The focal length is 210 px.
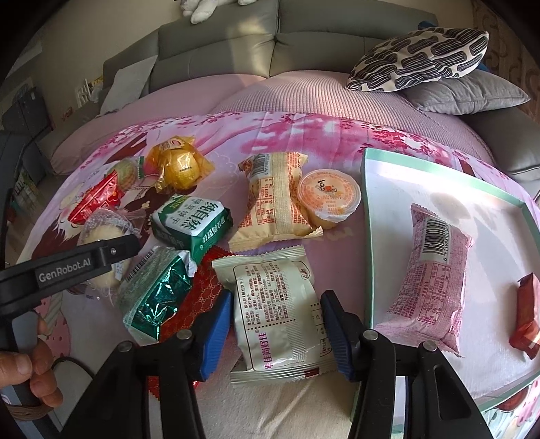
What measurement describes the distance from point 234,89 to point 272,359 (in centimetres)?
76.3

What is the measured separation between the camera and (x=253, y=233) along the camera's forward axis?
146 mm

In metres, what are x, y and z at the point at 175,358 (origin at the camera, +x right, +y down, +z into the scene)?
(-0.034, 0.048, 0.057)

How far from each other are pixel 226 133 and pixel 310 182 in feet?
0.669

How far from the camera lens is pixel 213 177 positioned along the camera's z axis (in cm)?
22.8

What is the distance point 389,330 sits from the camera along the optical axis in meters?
0.095

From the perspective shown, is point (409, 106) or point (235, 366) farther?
point (409, 106)

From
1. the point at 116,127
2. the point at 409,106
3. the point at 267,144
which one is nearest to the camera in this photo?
the point at 267,144

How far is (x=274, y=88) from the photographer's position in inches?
17.40

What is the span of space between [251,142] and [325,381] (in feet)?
0.900

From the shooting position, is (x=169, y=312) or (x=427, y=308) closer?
(x=427, y=308)

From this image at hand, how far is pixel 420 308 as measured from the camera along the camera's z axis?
3.37 inches

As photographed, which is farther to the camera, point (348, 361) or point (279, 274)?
point (279, 274)

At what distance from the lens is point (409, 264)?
0.113 meters

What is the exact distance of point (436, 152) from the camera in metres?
0.234

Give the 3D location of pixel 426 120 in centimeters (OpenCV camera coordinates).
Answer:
(32.2, -21.8, 31.5)

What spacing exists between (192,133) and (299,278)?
30.7cm

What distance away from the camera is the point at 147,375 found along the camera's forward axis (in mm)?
56

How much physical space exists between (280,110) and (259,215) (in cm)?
32.1

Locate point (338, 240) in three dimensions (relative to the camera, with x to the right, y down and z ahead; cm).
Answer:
(5.3, 1.6, 15.7)

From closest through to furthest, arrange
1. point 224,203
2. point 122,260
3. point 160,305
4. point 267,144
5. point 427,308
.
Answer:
point 427,308 → point 160,305 → point 122,260 → point 224,203 → point 267,144

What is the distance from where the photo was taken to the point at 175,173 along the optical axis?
0.192m

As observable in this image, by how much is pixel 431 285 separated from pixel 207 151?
0.288 meters
